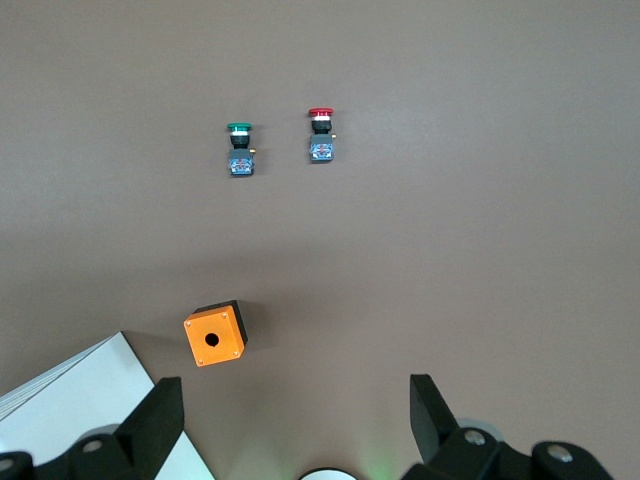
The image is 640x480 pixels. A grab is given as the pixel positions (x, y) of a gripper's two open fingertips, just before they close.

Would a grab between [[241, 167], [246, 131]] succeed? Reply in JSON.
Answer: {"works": false, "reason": "too_narrow"}

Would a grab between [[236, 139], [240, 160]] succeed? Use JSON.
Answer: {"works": false, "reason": "too_narrow"}

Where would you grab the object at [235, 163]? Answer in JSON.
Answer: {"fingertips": [[226, 149], [262, 149]]}

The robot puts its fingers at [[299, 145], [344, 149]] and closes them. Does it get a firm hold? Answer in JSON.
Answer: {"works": true}

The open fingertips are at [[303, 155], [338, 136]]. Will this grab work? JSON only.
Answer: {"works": true}

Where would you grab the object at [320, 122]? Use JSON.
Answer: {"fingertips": [[305, 135], [338, 135]]}

